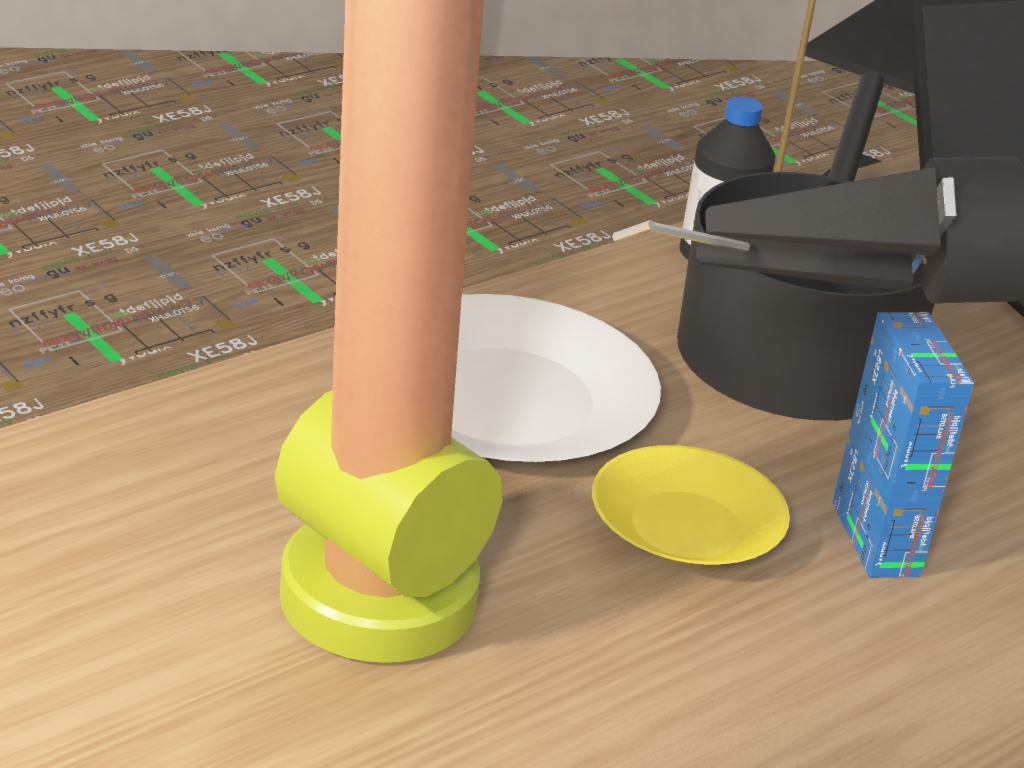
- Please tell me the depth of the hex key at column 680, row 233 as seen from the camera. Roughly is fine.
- Estimated at 114 centimetres.
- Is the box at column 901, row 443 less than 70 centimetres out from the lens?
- no
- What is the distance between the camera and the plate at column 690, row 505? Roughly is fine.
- Roughly 147 centimetres from the viewpoint.
